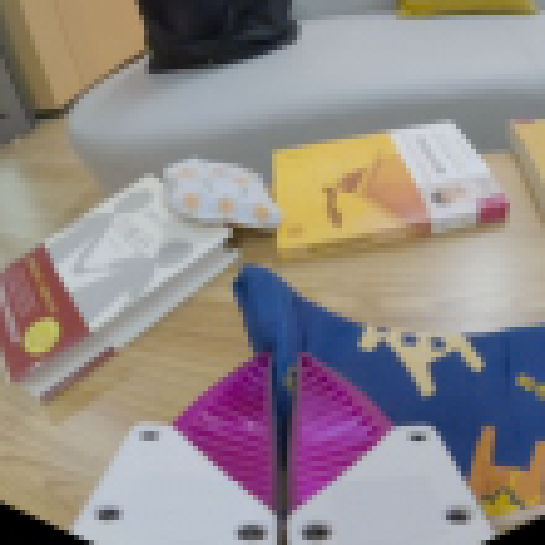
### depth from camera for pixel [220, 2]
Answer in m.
0.782 m

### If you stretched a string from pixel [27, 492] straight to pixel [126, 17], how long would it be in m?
2.693 m

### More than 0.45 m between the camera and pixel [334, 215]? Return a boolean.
false

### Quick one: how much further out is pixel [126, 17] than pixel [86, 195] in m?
0.763 m

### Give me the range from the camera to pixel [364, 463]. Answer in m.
0.091 m

